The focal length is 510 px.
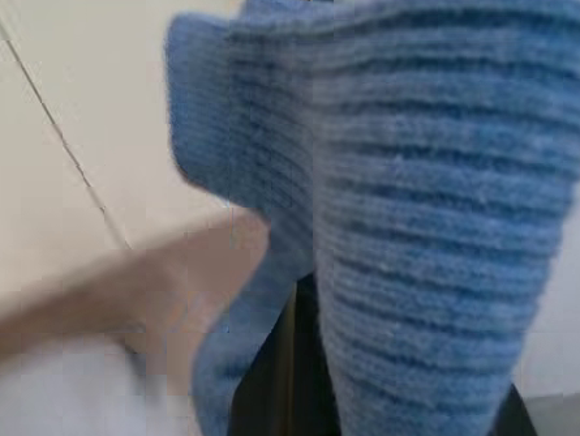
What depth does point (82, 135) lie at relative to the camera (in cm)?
26.5

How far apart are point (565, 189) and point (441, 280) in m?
0.016

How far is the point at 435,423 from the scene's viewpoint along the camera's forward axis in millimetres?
53

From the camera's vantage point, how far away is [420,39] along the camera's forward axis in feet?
0.174

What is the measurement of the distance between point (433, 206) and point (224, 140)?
4.9cm

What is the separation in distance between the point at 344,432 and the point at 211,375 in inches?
1.82

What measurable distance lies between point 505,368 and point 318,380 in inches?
0.88

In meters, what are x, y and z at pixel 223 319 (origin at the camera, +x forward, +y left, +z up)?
(0.108, 0.014, -0.021)

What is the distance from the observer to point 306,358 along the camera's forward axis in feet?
0.218

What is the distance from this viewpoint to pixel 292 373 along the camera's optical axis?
65 millimetres

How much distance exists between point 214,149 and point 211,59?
0.017 m

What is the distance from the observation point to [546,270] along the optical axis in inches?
2.10

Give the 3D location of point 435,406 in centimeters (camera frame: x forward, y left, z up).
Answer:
(5.2, -1.5, -2.0)

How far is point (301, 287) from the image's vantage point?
81 mm

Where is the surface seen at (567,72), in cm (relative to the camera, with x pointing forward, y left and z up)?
(4.7, -2.6, 1.4)

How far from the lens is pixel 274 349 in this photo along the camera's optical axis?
0.070 metres

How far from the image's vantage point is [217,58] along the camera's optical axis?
84 millimetres
